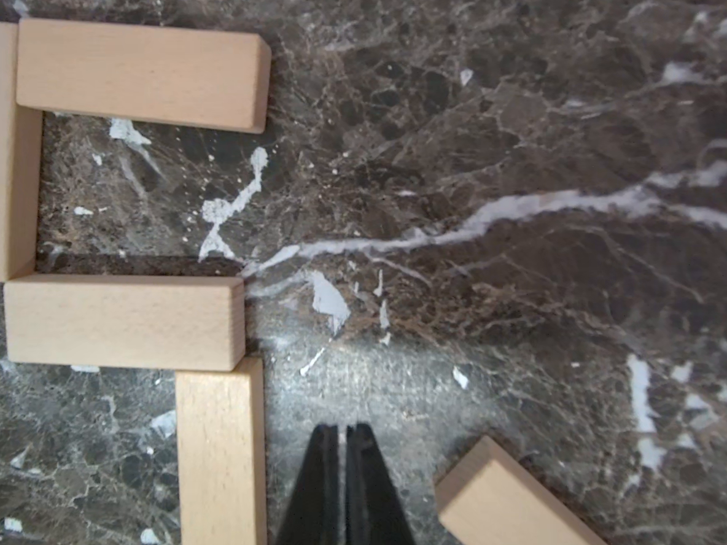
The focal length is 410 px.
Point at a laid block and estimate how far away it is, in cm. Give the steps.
Location: (143, 72)
Edges: (18, 63), (268, 84)
Size in pixels = √((268 - 18)² + (84 - 63)²) = 251 px
True size ≈ 9.1 cm
Distance = focal length · true size / size in pixels = 410 · 9.1 / 251 = 14.9 cm
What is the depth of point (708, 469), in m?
0.14
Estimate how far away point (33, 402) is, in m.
0.18
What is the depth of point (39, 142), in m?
0.16
